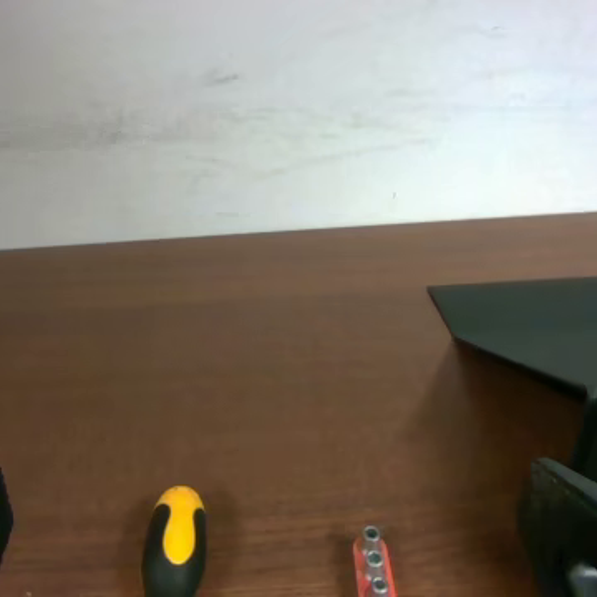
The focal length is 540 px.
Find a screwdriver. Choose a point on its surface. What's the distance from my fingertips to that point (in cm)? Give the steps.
Where the fingertips would meet: pixel (261, 490), depth ≈ 9.5 cm
Screwdriver: pixel (174, 546), depth ≈ 24.5 cm
Ahead = object depth − fingertip depth = 24.5 − 9.5 = 15.0 cm
Right of the fingertips ≈ -4.1 cm
Down from the fingertips ≈ 7.8 cm
Total distance = √(ahead² + right² + down²) = √(15.0² + (-4.1)² + 7.8²) = 17.4 cm
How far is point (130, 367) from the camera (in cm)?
41.4
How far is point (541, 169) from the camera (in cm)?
59.8
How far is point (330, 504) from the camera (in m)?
0.296
